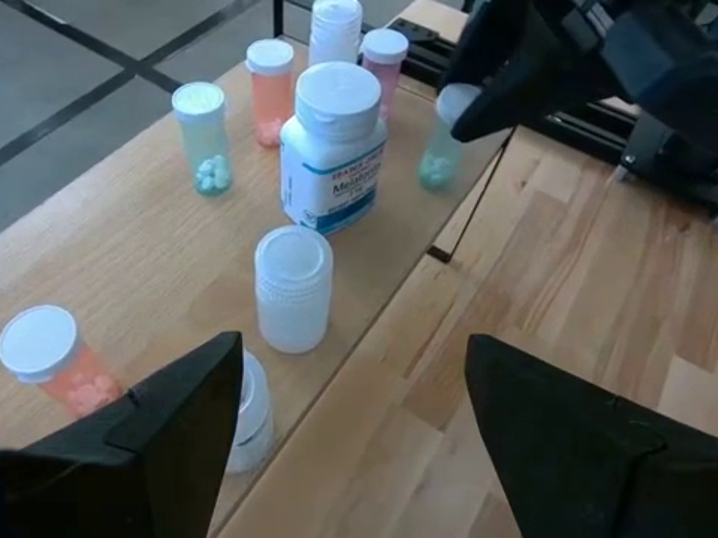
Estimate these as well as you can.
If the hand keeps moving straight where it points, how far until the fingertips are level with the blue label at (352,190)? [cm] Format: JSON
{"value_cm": 15.9}
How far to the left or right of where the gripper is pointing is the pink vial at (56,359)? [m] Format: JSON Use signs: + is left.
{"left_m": 0.102}
